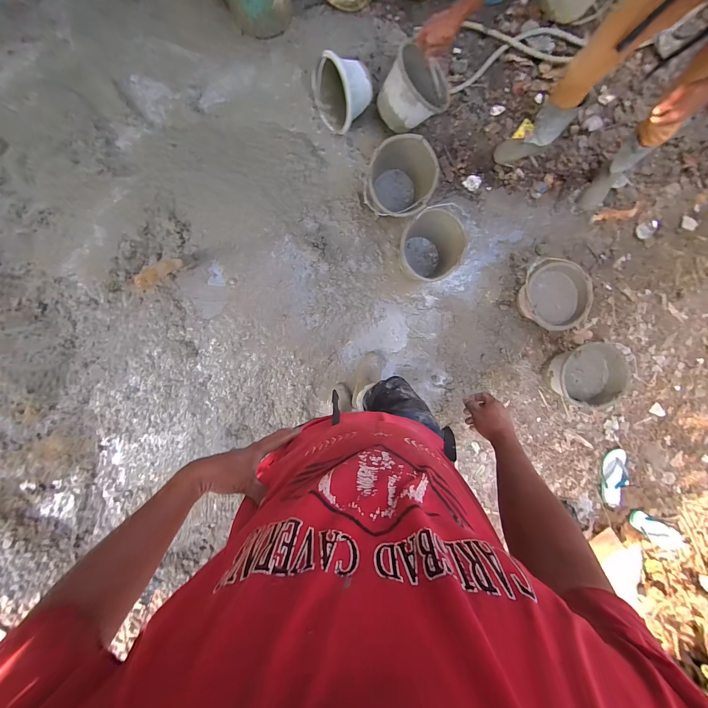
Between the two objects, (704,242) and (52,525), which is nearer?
(52,525)

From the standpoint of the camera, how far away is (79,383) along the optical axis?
133.6 cm

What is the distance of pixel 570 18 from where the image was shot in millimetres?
1515

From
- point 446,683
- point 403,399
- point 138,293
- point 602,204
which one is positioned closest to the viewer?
point 446,683

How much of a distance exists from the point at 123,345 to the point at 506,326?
178.4 centimetres

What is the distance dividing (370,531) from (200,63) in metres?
1.915

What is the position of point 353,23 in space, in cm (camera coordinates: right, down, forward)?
(-0.1, -154.4, 142.0)

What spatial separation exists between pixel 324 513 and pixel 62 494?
176.0 centimetres

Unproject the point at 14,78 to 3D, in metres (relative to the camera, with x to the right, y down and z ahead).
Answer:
(-1.384, -1.125, 1.239)

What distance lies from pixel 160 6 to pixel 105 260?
1.075m

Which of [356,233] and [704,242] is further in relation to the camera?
[704,242]

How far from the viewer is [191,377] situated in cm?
136.0

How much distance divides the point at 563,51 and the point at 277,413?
7.340 feet

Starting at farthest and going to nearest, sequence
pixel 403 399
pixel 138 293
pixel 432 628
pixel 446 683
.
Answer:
1. pixel 138 293
2. pixel 403 399
3. pixel 432 628
4. pixel 446 683

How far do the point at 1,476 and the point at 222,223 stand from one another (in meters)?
1.516

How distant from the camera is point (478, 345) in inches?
60.51

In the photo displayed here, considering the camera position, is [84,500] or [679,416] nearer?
[84,500]

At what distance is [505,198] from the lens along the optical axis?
60.68 inches

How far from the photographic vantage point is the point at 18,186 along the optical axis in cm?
125.6

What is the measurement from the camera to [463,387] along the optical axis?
151.8 centimetres

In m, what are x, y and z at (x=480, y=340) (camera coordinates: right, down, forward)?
(0.640, -0.067, 1.539)

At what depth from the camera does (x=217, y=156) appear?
1.319 metres

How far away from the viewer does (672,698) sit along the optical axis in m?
0.177
